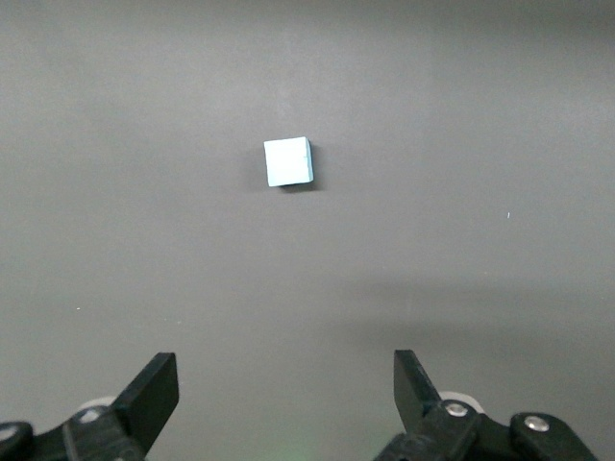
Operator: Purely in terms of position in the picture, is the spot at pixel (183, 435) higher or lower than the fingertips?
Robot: lower
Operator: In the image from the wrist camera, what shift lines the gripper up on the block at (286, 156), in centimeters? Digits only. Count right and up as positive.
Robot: -2.3, 13.9
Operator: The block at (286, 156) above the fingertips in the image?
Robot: yes
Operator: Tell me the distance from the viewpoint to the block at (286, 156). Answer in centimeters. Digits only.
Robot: 51.4
